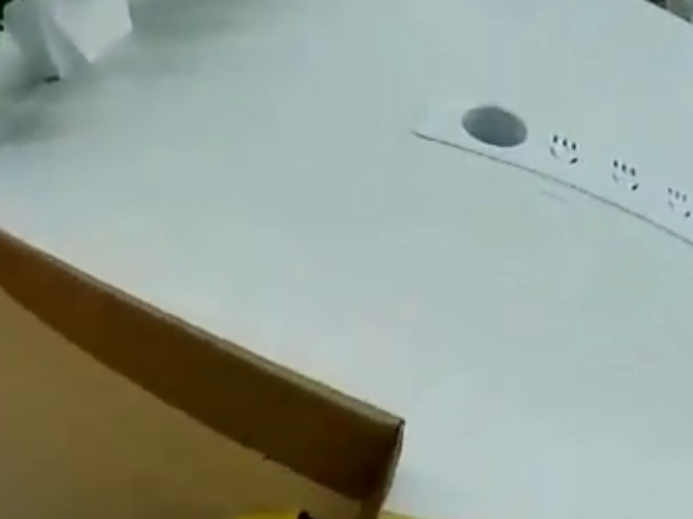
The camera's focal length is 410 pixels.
1. Relative to the camera, is the spot at <466, 218> farther off than the spot at <183, 40>? Return JSON.
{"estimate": false}
2. Give me the range from the camera to the spot at <277, 132>. Use centimeters. Round it. Return JSON.
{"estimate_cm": 25}
3. What's the extra depth of the spot at <484, 59> beyond the spot at <419, 437> in centimeters? Round it. Return JSON.
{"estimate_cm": 15}
4. Find the distance between the spot at <466, 218> and the spot at <419, 437>. Use centimeters. Round it. Return JSON.
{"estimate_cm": 11}
